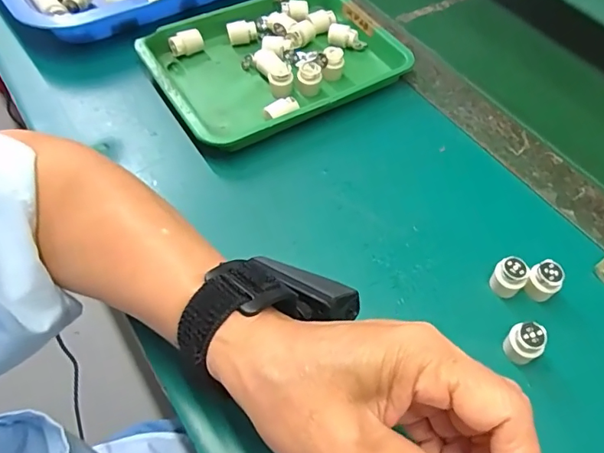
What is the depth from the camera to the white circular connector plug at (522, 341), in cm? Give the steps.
Edges: (502, 343), (546, 343)
True size across the line of sight ≈ 2.8 cm
Size in pixels = 546 − 502 = 44 px
Focal length ≈ 470 px
Distance = focal length × true size ÷ size in pixels = 470 × 2.8 ÷ 44 = 29.9 cm
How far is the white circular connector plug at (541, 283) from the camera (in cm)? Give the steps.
Edges: (544, 260), (544, 302)
True size across the line of sight ≈ 2.9 cm
Size in pixels = 302 − 260 = 42 px
Distance = focal length × true size ÷ size in pixels = 470 × 2.9 ÷ 42 = 32.5 cm
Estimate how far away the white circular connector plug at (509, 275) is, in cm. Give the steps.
Edges: (519, 258), (499, 296)
True size across the line of sight ≈ 3.0 cm
Size in pixels = √((519 − 499)² + (296 − 258)²) = 43 px
Distance = focal length × true size ÷ size in pixels = 470 × 3.0 ÷ 43 = 32.8 cm
